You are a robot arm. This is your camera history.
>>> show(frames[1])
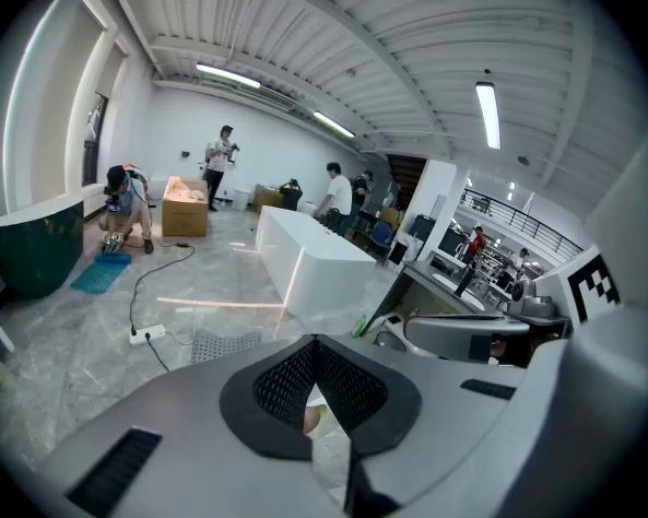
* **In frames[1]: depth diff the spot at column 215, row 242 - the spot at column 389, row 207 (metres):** -2.59
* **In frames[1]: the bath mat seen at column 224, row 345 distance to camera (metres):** 0.86
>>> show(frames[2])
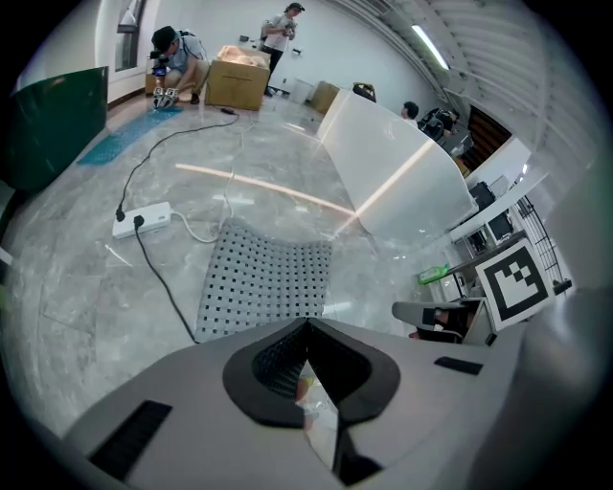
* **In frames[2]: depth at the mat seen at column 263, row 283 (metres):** 0.43
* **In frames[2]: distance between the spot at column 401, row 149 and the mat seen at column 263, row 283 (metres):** 0.88
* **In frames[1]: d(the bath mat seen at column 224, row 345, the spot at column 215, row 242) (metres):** 1.54
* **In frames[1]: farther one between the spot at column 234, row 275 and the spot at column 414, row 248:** spot at column 414, row 248
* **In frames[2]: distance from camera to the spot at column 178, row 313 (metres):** 0.30
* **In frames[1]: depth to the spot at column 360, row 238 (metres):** 4.18
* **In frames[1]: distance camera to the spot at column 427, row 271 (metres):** 1.12
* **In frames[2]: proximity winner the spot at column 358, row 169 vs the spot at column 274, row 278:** spot at column 274, row 278
